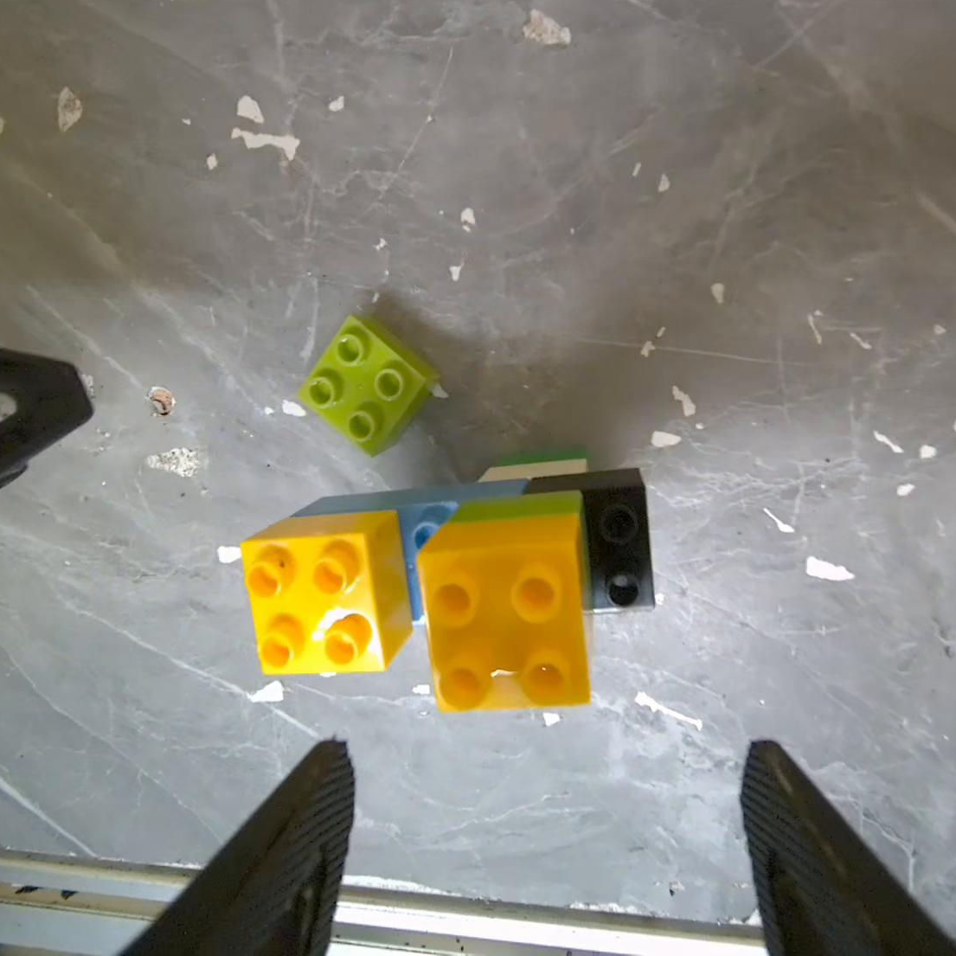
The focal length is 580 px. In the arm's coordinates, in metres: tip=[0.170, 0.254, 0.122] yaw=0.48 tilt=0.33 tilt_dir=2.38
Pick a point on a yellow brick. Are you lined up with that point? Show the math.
Yellow brick: at (323, 564)
Spot straight below the gripper: (550, 706)
Error right in the picture ~ -0.052 m
Error up in the picture ~ 0.019 m
Picture right, in the arm's axes = (cos(yaw), sin(yaw)) = (cos(0.48), sin(0.48)) = (0.887, 0.462)
Picture up, in the arm's axes = (-sin(yaw), cos(yaw)) = (-0.462, 0.887)
Move = error right * picture right + error up * picture up = -0.052 * (0.887, 0.462) + 0.019 * (-0.462, 0.887) = (-0.055, -0.007) m
Target = tip + move = (0.170, 0.254) + (-0.055, -0.007) = (0.115, 0.247) m
Length of the move = sqrt((-0.055)**2 + (-0.007)**2) = 0.055 m
Lined up (within 0.02 m)? 0.055 >= 0.02, so no
